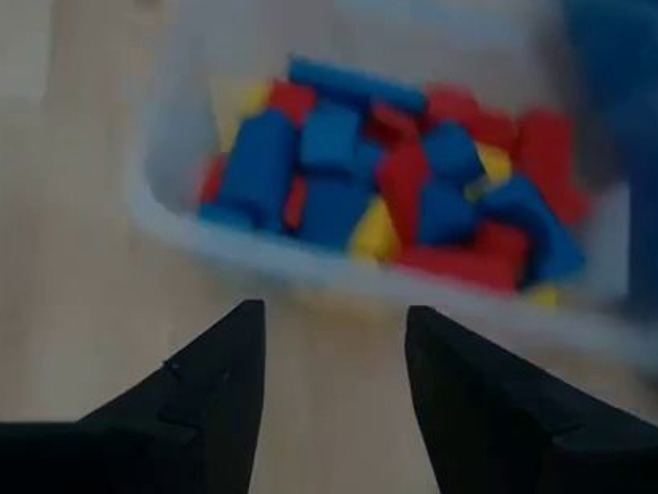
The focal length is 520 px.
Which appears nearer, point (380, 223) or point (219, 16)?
point (380, 223)

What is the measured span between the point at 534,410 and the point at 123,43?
0.409 metres

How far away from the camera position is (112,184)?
34.9cm

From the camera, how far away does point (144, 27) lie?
0.393 meters

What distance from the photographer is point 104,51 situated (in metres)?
0.381

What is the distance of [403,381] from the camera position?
13.59 inches

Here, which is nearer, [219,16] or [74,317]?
[74,317]

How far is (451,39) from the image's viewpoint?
443mm

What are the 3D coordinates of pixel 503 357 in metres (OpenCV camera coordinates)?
(0.027, 0.017, 0.082)

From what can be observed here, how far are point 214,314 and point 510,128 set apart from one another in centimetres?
22.5

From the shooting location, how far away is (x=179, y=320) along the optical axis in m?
0.330

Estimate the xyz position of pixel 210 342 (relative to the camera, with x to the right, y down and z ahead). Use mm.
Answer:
(-19, 16, 83)

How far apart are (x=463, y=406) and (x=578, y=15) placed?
39.4 cm

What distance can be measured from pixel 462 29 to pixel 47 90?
339 mm

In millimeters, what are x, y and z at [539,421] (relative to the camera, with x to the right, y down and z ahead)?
(25, 21, 64)

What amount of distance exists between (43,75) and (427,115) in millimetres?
279

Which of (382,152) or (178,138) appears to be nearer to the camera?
(382,152)

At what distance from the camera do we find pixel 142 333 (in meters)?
0.323

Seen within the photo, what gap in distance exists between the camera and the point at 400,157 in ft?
0.968

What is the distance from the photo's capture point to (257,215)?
293 millimetres

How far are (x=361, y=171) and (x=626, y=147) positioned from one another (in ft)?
0.610
